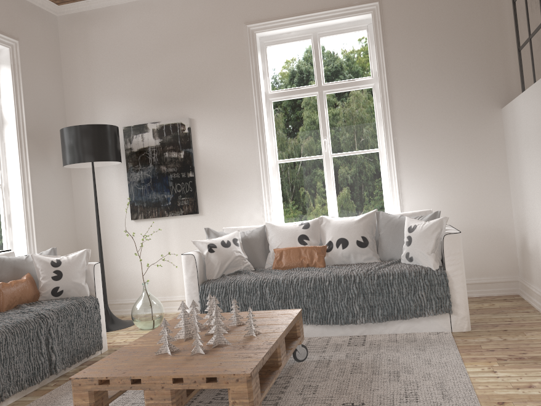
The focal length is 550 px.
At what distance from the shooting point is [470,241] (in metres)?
4.60

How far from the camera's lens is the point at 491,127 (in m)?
4.55

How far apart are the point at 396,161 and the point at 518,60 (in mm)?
1222

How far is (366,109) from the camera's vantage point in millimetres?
4978

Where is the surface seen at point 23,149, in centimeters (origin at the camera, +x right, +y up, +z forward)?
(-217, 47, 477)

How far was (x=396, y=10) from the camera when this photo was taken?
15.4 ft

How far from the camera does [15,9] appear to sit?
4802 millimetres

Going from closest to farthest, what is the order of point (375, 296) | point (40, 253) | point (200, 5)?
point (375, 296) < point (40, 253) < point (200, 5)

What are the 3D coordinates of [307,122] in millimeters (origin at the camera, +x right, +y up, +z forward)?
(345, 749, 5098)

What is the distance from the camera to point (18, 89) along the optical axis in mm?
4769

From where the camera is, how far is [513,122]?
415 cm

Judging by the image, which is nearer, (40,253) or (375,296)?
(375,296)

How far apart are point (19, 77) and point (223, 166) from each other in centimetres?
196

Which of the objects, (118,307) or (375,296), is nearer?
(375,296)

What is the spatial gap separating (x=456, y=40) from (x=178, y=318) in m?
3.36

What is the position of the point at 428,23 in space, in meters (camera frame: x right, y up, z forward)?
(1.34, 1.53, 4.64)

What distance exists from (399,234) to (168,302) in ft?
7.83

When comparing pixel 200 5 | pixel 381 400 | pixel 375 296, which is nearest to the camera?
pixel 381 400

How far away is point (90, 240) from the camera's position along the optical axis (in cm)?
539

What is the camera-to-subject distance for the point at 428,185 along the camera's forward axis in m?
4.67

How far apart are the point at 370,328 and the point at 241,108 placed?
237cm

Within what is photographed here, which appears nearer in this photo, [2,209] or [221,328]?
[221,328]

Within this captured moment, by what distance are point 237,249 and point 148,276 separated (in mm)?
1488
